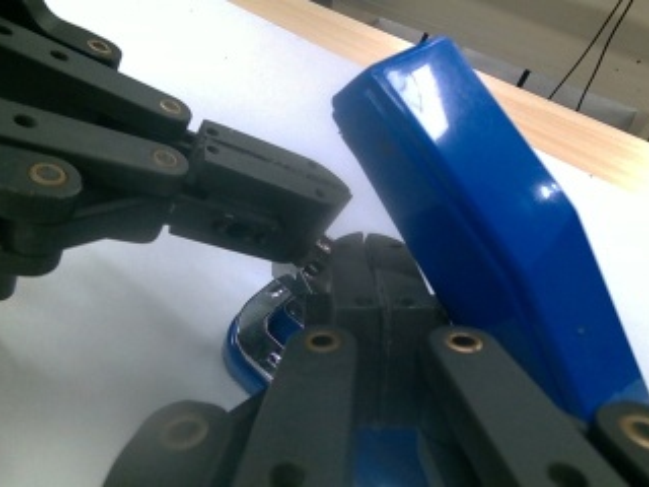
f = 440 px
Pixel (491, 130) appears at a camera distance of 7.1cm.
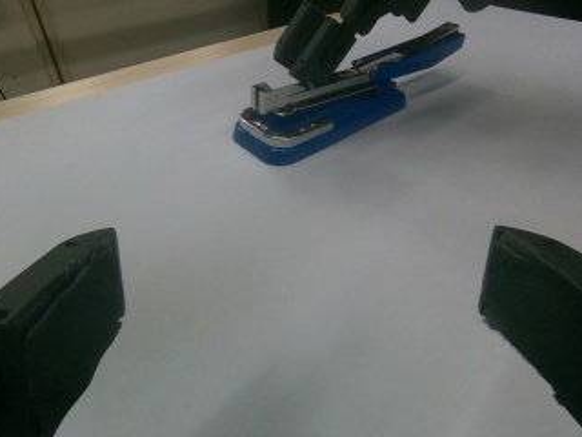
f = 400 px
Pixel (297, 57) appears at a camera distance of 25.1cm.
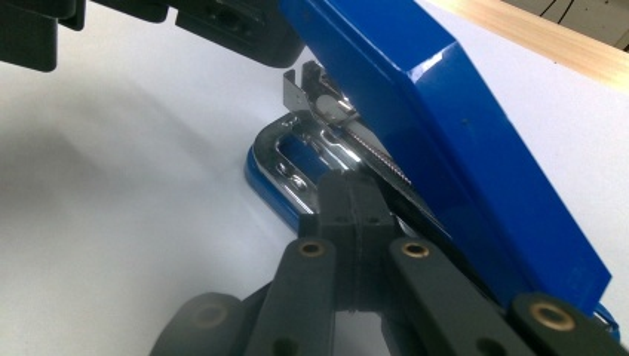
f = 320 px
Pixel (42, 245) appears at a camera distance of 11.4cm.
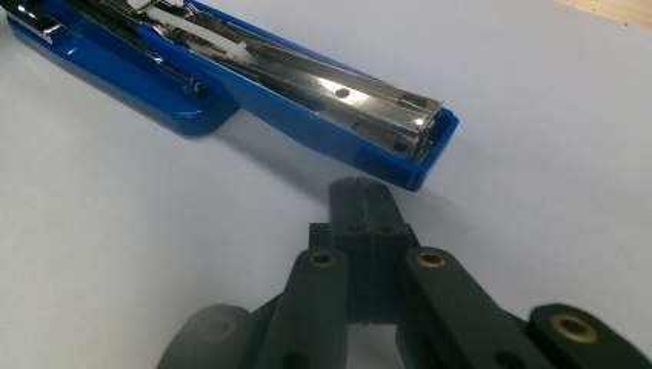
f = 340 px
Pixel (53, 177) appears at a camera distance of 12.5cm.
